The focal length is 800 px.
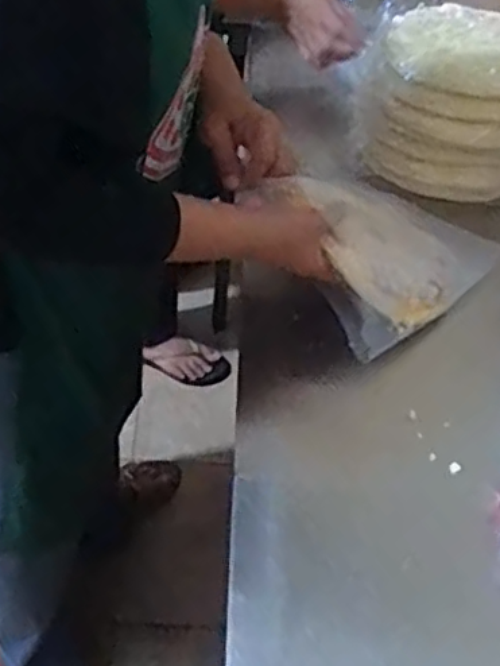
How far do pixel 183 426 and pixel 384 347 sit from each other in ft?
2.944

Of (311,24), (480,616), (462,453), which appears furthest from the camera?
(311,24)

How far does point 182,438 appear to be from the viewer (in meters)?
1.580

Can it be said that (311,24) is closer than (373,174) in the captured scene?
No

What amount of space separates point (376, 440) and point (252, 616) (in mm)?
185

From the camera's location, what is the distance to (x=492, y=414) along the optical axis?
73.4 cm

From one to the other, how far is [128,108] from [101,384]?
0.351 metres

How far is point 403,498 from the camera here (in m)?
0.672

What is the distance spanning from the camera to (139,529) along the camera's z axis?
4.833ft

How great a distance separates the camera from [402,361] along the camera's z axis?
0.767m

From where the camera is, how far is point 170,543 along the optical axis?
1.460 meters

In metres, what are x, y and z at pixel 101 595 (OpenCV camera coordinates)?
(-0.261, 0.447, 1.443)

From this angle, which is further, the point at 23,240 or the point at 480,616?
the point at 23,240

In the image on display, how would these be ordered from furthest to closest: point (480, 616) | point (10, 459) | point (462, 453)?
point (10, 459), point (462, 453), point (480, 616)

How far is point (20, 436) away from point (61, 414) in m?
0.048

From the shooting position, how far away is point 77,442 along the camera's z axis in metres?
0.942

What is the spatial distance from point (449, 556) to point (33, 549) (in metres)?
0.608

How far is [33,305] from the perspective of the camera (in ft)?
2.490

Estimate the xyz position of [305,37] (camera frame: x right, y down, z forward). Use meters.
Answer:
(0.077, -0.407, 1.064)

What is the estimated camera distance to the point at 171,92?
2.162ft

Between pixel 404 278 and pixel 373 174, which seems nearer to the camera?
pixel 404 278

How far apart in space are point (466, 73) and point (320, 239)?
0.927 ft

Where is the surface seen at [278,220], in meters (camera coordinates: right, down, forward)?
(0.024, -0.099, 0.697)
